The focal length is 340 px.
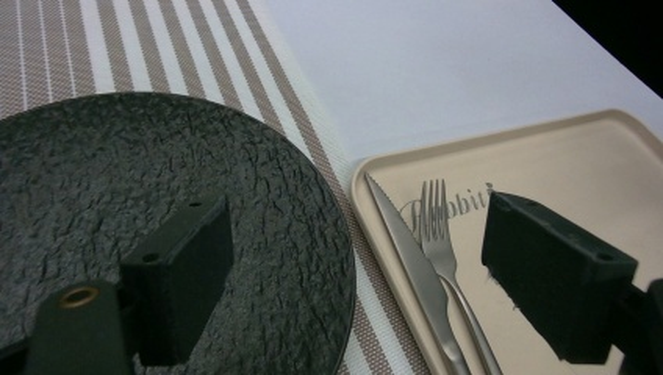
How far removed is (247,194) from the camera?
203 mm

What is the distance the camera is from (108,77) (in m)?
0.232

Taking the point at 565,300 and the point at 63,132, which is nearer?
the point at 565,300

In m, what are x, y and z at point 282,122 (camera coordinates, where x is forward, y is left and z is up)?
(0.257, 0.037, 0.049)

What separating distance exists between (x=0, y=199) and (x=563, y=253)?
0.227 metres

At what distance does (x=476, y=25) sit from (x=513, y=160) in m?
0.224

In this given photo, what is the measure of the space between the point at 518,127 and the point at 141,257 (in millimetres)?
339

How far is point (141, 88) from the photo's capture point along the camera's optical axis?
23.5cm

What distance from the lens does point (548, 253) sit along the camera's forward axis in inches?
2.97

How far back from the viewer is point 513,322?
0.217 metres

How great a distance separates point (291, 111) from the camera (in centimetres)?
26.6

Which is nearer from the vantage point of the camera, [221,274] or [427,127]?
[221,274]

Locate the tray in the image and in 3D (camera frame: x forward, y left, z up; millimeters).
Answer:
[593, 164], at (333, -259, 23)

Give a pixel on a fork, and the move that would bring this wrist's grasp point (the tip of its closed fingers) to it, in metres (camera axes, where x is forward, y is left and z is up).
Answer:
[446, 250], offset (0.117, -0.069, -0.035)

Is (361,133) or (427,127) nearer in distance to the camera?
(361,133)

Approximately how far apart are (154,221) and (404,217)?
15.6cm

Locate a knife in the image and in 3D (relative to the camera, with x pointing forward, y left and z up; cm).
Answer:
[410, 271], at (21.2, -4.9, -5.2)

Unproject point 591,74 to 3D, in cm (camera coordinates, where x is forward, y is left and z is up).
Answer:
(44.9, -34.7, 15.2)

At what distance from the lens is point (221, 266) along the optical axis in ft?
0.299

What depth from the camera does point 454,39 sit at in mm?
397
